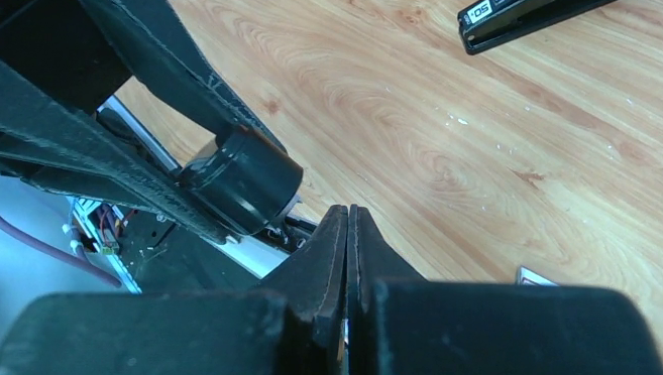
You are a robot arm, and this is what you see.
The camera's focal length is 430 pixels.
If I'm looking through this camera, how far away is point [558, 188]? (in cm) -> Roughly 33 cm.
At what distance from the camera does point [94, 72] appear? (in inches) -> It's 6 in away.
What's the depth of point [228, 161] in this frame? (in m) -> Approximately 0.12 m.
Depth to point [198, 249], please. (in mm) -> Point [198, 249] sits about 448 mm away.
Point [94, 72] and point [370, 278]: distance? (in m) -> ~0.14 m
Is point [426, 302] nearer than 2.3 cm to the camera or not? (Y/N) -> N.
